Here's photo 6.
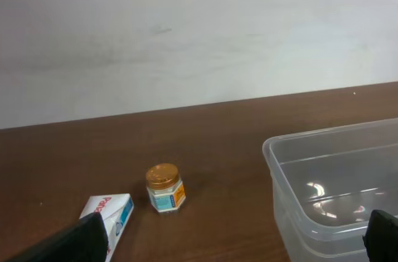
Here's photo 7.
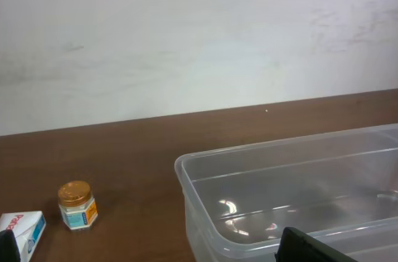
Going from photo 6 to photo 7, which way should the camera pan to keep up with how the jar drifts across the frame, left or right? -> Left
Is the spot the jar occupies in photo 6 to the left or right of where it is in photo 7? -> Right
